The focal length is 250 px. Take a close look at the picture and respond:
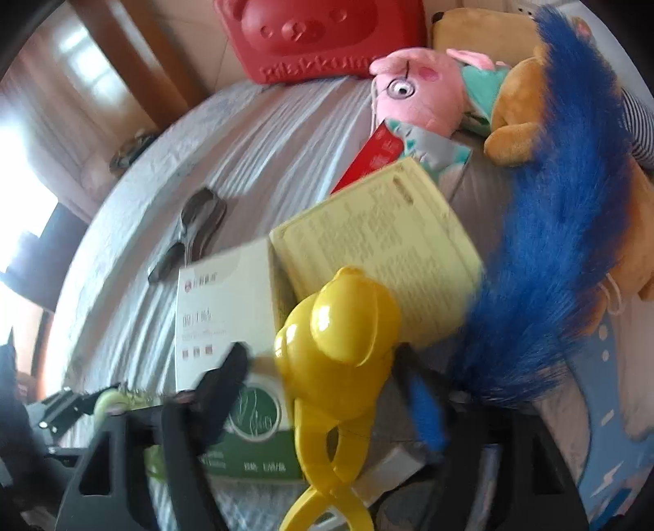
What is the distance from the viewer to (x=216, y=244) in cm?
20.4

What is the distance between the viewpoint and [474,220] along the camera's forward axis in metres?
0.15

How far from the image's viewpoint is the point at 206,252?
204 mm

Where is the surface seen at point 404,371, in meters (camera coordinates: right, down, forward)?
(0.033, 0.037, 0.092)

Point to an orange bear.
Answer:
[527,102]

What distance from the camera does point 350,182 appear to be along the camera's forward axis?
0.508ft

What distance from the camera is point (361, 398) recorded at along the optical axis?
0.09m

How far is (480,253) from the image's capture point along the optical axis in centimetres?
14.2

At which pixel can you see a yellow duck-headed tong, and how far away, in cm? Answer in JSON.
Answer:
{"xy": [339, 326], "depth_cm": 8.7}

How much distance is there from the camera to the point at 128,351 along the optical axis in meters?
0.19

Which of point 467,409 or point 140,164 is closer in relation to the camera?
point 467,409

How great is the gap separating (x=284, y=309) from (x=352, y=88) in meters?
0.31

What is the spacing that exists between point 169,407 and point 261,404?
5.2 centimetres

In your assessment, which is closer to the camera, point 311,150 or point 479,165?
point 479,165

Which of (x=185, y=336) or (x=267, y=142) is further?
(x=267, y=142)

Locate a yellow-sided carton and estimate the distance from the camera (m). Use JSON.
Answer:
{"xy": [388, 253], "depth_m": 0.127}

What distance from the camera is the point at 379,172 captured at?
136 millimetres

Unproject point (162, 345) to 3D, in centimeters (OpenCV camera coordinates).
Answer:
(-13.6, 5.8, 17.7)

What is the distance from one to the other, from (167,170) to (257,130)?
0.16m

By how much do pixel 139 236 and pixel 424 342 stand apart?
1.045 feet
